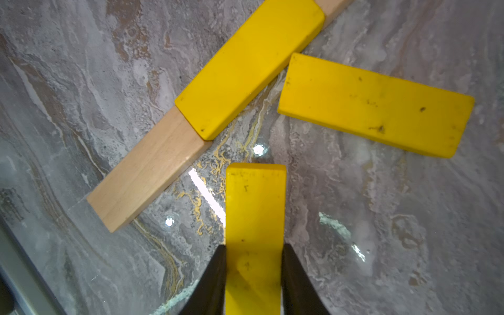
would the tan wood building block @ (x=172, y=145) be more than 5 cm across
no

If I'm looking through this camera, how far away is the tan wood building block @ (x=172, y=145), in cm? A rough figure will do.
11

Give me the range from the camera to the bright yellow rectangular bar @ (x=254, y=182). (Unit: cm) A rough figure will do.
9

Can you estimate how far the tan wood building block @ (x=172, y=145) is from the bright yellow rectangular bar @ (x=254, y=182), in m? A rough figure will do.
0.06

